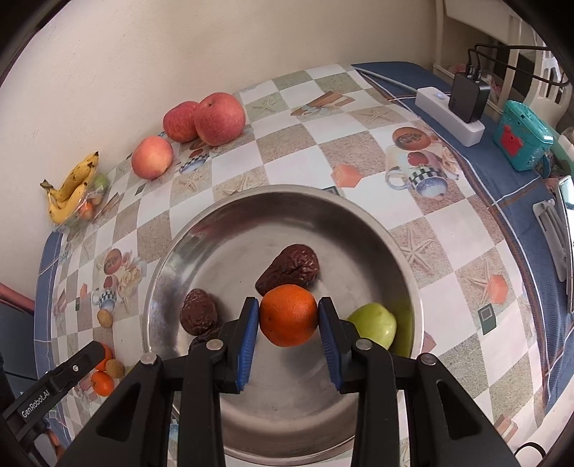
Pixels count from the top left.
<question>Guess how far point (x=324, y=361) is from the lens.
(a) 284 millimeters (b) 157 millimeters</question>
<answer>(b) 157 millimeters</answer>
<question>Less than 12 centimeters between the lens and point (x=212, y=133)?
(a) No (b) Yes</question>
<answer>(a) No</answer>
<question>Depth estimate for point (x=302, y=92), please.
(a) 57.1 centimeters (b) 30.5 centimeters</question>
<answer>(b) 30.5 centimeters</answer>
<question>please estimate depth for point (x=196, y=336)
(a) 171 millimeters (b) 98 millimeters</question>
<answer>(a) 171 millimeters</answer>
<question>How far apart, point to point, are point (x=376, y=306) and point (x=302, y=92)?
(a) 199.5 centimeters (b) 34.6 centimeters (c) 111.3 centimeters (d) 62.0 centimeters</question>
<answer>(b) 34.6 centimeters</answer>
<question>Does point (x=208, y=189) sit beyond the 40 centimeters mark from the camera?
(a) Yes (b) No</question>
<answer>(b) No</answer>
